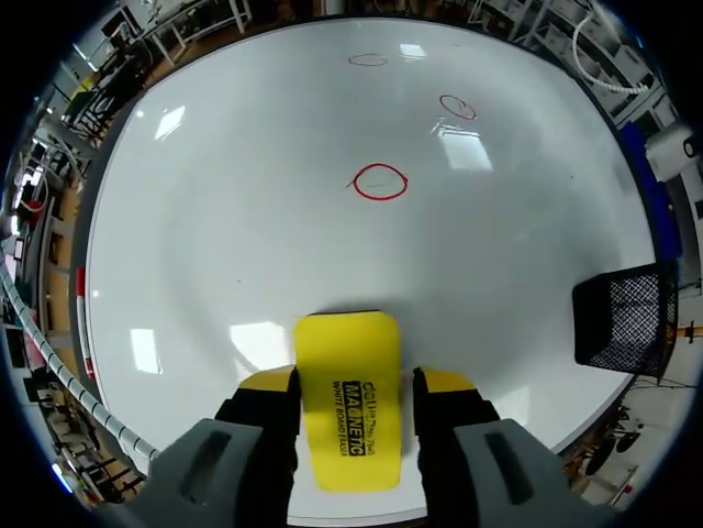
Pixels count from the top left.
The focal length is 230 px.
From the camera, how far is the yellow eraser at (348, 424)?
8.9 centimetres.
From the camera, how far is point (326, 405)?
9.0 centimetres.
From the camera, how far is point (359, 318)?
9.9 centimetres.
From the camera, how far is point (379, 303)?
13.1 centimetres.
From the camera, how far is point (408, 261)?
13.4 centimetres.
